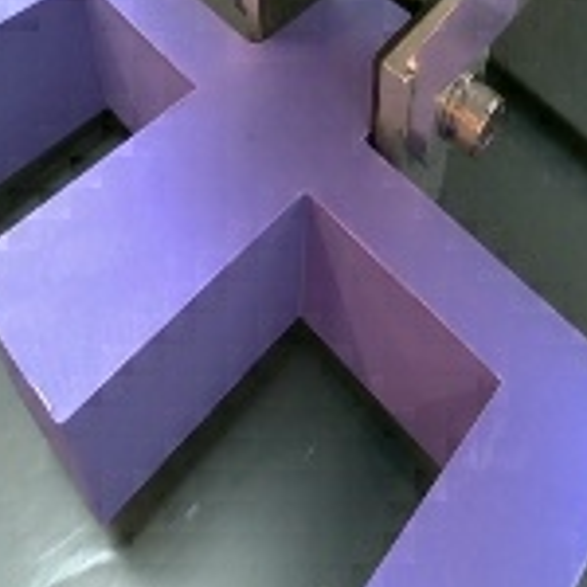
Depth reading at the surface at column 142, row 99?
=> 0.152 metres.
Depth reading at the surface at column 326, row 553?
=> 0.126 metres.
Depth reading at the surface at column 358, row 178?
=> 0.117 metres.
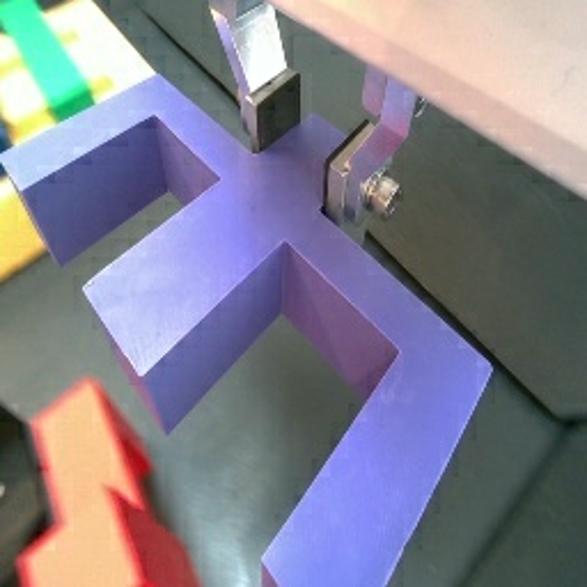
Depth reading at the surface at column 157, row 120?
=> 0.144 metres.
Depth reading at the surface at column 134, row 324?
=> 0.097 metres.
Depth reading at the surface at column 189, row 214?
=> 0.117 metres.
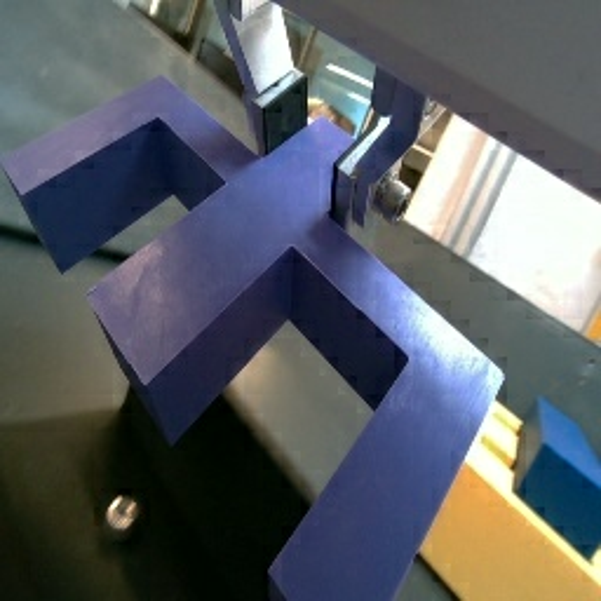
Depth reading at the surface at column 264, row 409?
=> 0.249 metres.
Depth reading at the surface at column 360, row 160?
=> 0.155 metres.
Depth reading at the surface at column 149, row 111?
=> 0.202 metres.
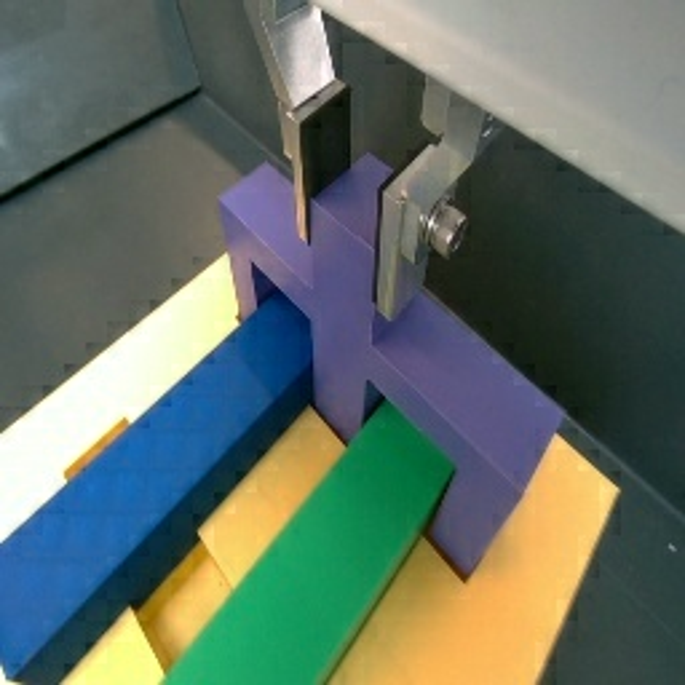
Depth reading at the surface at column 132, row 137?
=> 0.410 metres.
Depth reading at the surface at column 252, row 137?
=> 0.416 metres.
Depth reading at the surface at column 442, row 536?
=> 0.182 metres.
